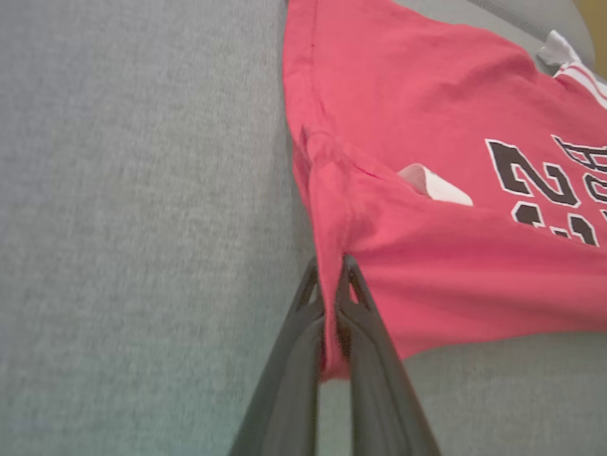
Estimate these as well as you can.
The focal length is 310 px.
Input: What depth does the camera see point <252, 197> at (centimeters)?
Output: Roughly 14 centimeters.
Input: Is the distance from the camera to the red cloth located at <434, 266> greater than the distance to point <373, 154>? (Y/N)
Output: N
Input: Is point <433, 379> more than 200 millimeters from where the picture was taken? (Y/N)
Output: N
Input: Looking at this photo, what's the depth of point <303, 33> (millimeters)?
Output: I'd say 189 millimeters.
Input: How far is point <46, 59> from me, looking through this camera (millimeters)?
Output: Roughly 142 millimeters.
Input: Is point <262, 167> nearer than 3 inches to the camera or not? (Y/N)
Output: N
